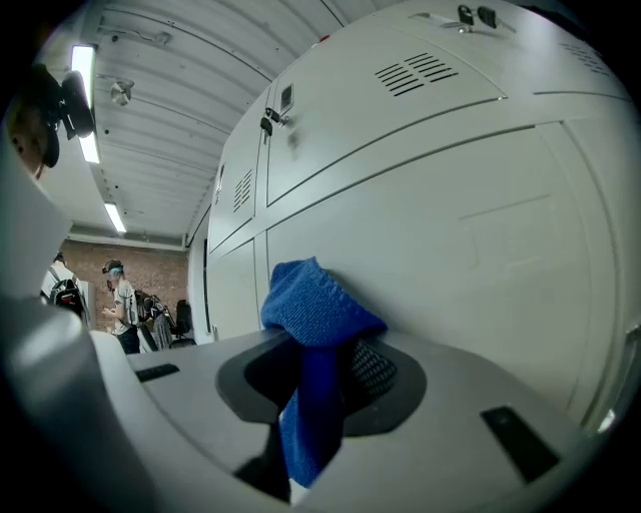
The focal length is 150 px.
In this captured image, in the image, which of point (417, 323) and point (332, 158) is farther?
point (332, 158)

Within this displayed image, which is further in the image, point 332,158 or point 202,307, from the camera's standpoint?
point 202,307

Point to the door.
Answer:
(481, 250)

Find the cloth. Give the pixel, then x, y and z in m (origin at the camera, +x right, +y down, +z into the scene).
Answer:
(315, 331), at (-0.004, 0.045, 0.081)

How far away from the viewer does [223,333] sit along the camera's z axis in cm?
25.5

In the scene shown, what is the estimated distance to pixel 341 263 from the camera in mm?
112

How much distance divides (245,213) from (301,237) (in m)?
0.14

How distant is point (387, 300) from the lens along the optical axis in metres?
0.09

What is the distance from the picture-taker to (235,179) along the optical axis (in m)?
0.28

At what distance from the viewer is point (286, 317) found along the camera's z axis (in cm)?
8.7

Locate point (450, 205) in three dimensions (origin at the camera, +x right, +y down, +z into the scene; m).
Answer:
(0.073, -0.027, 0.070)

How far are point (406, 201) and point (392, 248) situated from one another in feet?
0.10

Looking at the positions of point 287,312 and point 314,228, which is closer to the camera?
point 287,312

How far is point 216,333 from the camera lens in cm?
28.5

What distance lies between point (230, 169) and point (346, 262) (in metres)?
0.39

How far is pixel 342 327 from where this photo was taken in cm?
8.1

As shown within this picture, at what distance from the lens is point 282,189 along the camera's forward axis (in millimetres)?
165

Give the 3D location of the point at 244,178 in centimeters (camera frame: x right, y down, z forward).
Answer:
(-14.2, -13.5, 24.4)

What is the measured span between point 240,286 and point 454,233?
0.818 ft
